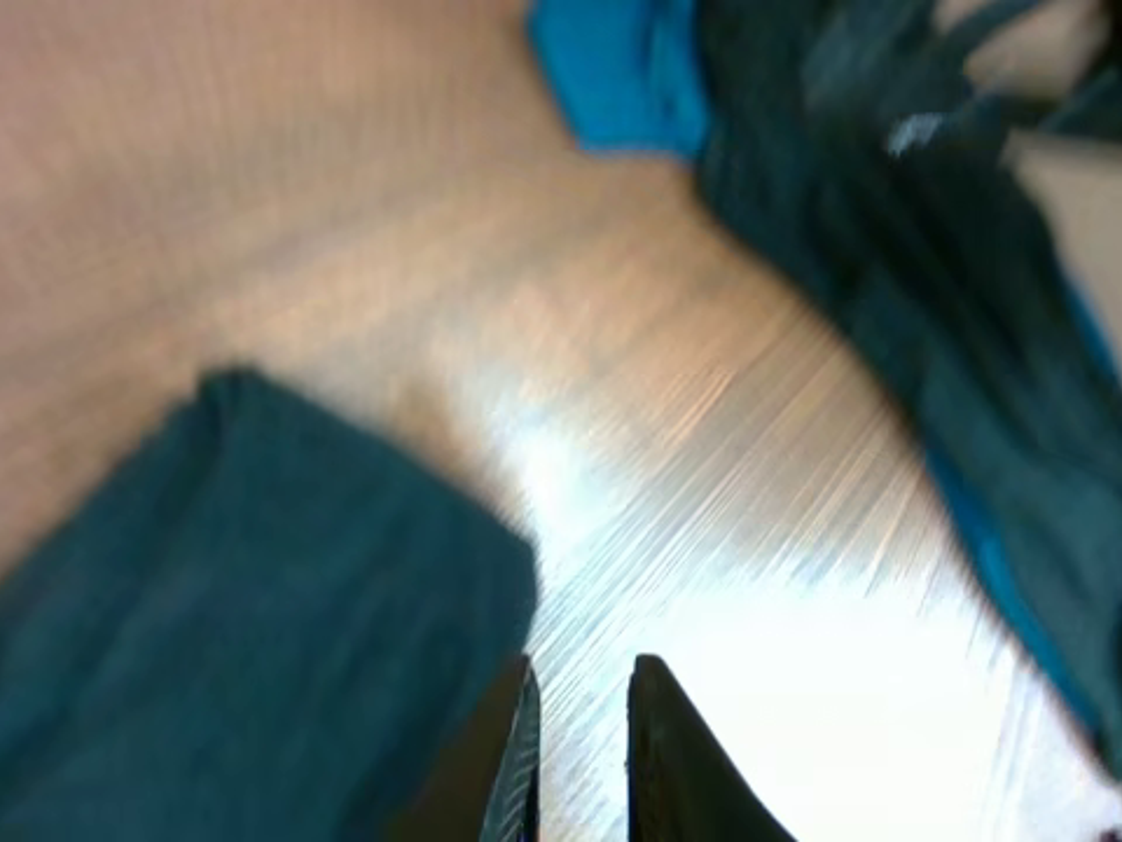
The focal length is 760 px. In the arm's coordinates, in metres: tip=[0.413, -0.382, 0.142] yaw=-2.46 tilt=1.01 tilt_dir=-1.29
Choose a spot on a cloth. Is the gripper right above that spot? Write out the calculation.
Cloth: pixel (211, 677)
Going straight down, the gripper lands at: (291, 734)
Error right in the picture: about -0.023 m
Error up in the picture: about 0.014 m
Picture right, in the arm's axes = (cos(yaw), sin(yaw)) = (cos(-2.46), sin(-2.46)) = (-0.777, -0.630)
Picture up, in the arm's axes = (-sin(yaw), cos(yaw)) = (0.630, -0.777)
Move = error right * picture right + error up * picture up = -0.023 * (-0.777, -0.630) + 0.014 * (0.630, -0.777) = (0.027, 0.004) m
Target = tip + move = (0.413, -0.382) + (0.027, 0.004) = (0.440, -0.378) m
Distance to move = sqrt(0.027^2 + 0.004^2) = 0.027 m
Lined up (within 0.02 m)? 0.027 >= 0.02, so no
